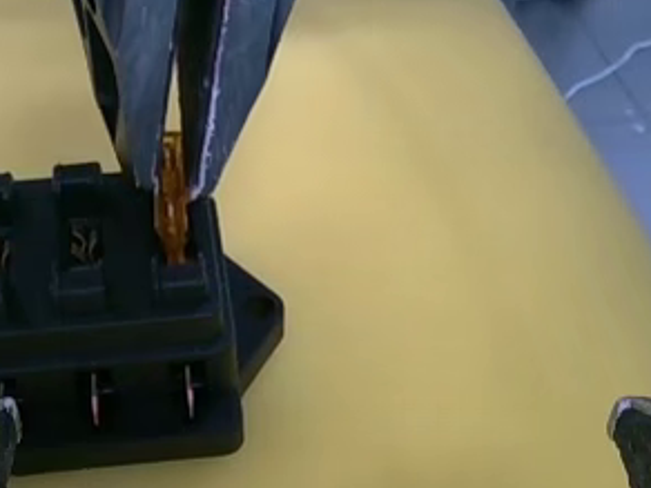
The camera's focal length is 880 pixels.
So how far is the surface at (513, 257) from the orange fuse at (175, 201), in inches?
Approx. 3 in
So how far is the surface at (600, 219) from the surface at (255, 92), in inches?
Approx. 3 in
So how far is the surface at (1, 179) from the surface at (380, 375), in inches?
Approx. 3 in
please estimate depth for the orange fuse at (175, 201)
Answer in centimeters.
Approx. 13 cm
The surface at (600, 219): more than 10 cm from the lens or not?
Yes
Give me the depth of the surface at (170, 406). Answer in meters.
Approx. 0.13 m
